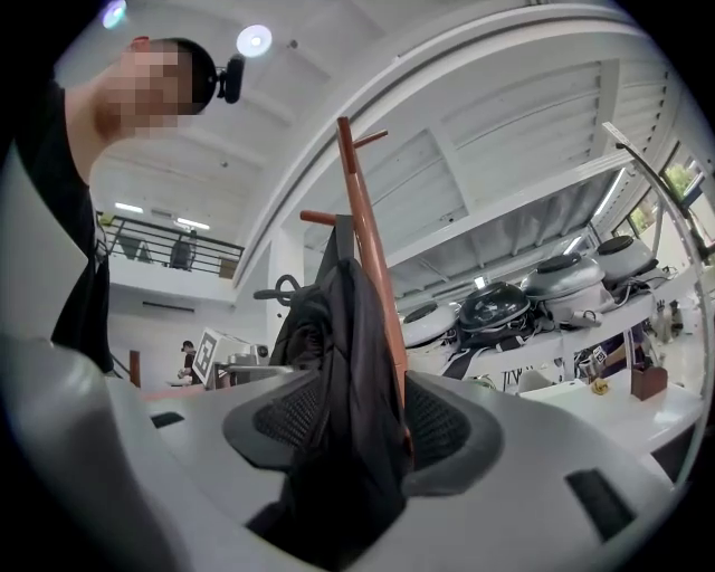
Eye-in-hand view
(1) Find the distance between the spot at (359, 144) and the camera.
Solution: about 30 centimetres
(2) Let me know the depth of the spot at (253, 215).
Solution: about 375 centimetres
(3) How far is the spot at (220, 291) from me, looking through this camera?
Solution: about 305 centimetres
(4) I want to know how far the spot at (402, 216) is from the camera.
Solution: about 202 centimetres
